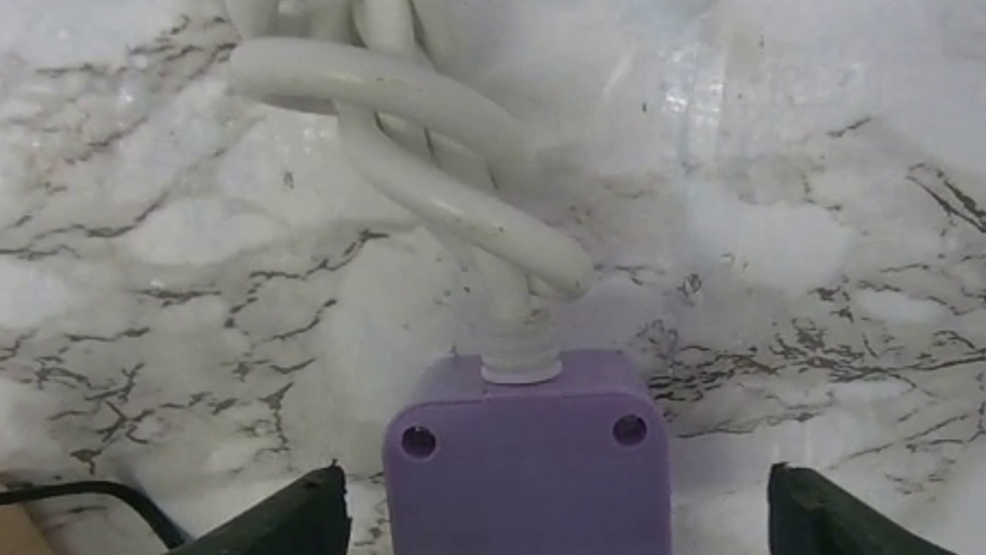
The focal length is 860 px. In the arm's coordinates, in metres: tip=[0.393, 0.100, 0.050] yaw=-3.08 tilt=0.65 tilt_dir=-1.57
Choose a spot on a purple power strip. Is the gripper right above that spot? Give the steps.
Purple power strip: at (530, 492)
Where the gripper would land: (563, 492)
Offset right in the image: about -0.005 m
Offset up in the image: about 0.000 m
Image right, in the arm's axes = (cos(yaw), sin(yaw)) = (cos(-3.08), sin(-3.08)) = (-0.998, -0.062)
Image up, in the arm's axes = (-sin(yaw), cos(yaw)) = (0.062, -0.998)
Move = offset right * image right + offset up * image up = -0.005 * (-0.998, -0.062) + 0.000 * (0.062, -0.998) = (0.005, 0.000) m
New position = tip + move = (0.393, 0.100) + (0.005, 0.000) = (0.398, 0.100) m
Distance to move = sqrt(0.005^2 + 0.000^2) = 0.005 m
Lined up (within 0.02 m)? 0.005 < 0.02, so yes
